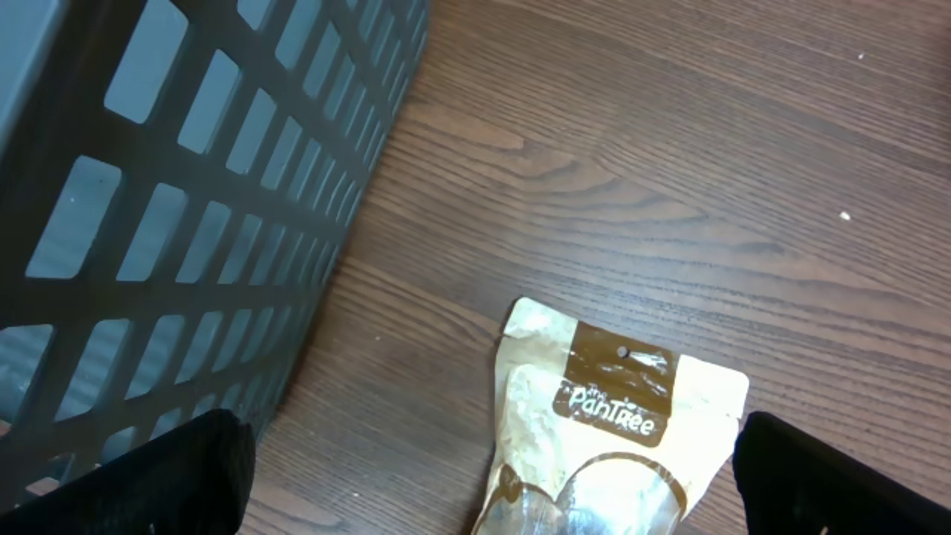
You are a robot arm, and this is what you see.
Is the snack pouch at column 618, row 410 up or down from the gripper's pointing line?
Move the gripper down.
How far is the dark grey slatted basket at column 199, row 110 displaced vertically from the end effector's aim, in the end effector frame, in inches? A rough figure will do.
Should be 2 inches up.
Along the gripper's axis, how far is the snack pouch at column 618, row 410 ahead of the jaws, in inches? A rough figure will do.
Roughly 6 inches.
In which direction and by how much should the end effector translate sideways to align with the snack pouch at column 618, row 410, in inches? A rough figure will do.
3 inches to the right, approximately.
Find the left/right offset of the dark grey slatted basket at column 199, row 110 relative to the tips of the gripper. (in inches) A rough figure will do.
That's 3 inches to the left.
